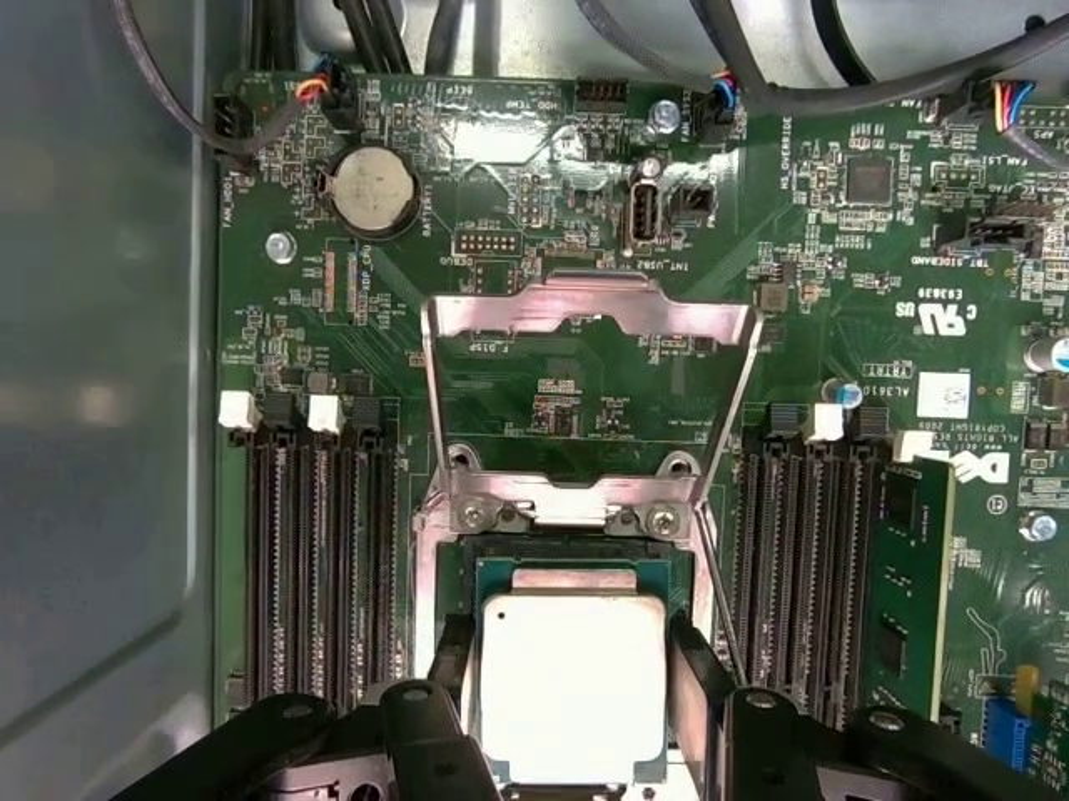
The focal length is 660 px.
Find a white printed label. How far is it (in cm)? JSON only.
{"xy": [941, 391], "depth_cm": 16.8}
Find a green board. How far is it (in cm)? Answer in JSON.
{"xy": [929, 329], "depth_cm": 16.8}
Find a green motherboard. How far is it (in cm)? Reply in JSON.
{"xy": [892, 241], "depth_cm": 16.7}
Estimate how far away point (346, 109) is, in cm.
15.7
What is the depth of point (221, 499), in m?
0.169
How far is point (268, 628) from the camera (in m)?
0.170
